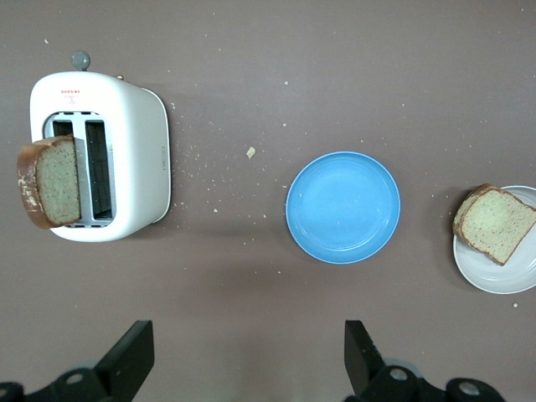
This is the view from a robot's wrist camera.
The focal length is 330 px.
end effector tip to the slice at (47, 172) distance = 0.328 m.
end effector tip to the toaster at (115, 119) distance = 0.348 m.
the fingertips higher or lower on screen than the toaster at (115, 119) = Lower.
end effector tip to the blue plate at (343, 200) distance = 0.441 m.
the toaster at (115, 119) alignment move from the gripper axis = Left 0.185 m and up 0.148 m.
